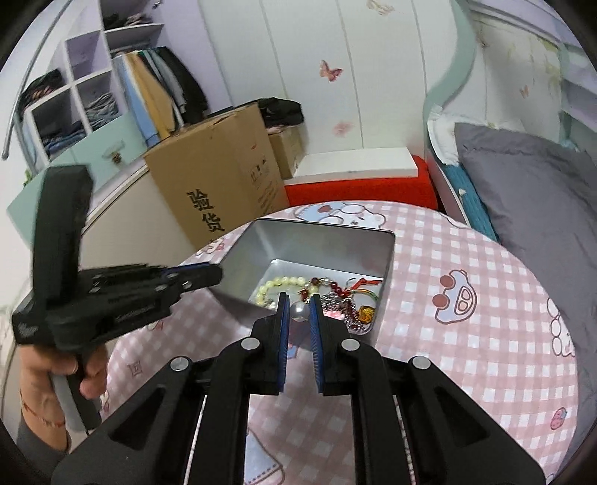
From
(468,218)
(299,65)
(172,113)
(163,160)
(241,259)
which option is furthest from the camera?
(299,65)

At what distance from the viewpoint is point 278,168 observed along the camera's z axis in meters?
1.048

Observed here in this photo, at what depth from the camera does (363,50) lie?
84.2 cm

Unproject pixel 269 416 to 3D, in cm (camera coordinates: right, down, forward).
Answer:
(-2.3, 14.2, 14.9)

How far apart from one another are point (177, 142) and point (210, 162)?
0.501 feet

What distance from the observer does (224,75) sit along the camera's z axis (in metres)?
1.074

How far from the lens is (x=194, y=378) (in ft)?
0.199

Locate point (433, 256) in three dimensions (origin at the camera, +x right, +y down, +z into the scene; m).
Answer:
(0.151, 0.014, 0.226)

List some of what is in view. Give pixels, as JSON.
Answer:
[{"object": "pearl earring", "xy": [299, 312]}]

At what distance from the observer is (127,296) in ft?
0.314

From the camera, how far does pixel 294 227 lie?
225 mm

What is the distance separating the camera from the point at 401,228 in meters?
0.265

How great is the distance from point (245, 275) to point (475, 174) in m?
0.920

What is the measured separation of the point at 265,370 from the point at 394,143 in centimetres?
140.3

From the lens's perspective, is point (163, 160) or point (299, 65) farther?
point (299, 65)

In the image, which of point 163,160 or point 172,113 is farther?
point 172,113

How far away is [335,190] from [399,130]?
0.556 metres

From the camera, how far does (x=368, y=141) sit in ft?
4.004
